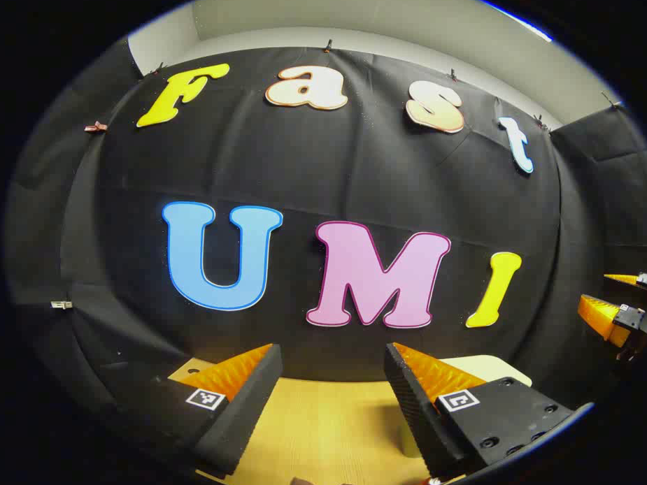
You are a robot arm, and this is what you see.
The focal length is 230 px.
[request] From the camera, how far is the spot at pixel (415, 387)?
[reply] approximately 7.6 cm
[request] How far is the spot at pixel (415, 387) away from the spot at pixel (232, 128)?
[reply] approximately 65.2 cm
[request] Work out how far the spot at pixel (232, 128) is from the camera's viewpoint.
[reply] approximately 48.8 cm
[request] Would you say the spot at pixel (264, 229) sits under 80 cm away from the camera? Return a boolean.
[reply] true
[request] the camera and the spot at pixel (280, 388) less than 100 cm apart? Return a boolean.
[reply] true
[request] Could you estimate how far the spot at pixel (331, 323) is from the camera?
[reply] approximately 52.9 cm
